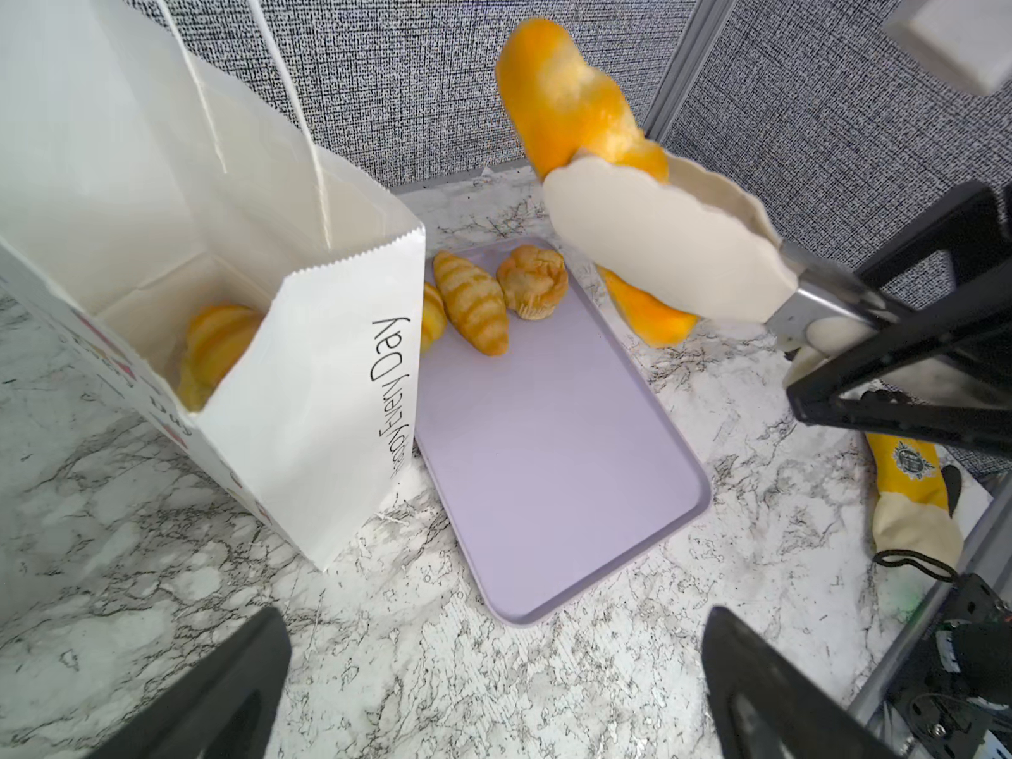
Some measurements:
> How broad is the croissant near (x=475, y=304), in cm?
6.5
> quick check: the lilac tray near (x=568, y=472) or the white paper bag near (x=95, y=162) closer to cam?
white paper bag
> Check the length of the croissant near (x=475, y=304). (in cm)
11.4
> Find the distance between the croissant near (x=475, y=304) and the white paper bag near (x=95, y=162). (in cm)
30.0
